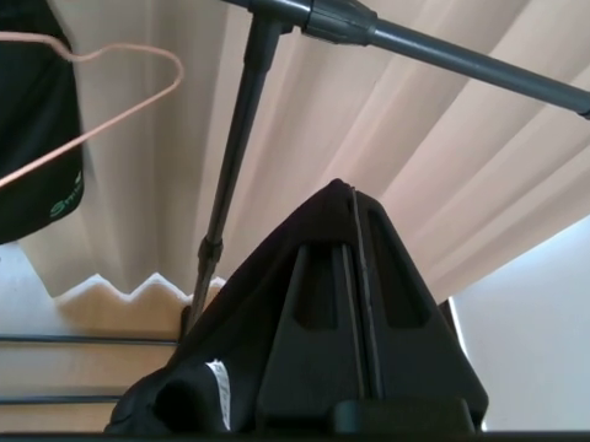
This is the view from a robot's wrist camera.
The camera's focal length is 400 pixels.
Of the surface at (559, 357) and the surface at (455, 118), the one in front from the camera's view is the surface at (455, 118).
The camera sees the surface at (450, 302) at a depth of 58.8 inches.
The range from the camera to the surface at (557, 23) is 21.6 inches.
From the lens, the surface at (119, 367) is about 46.3 inches away.
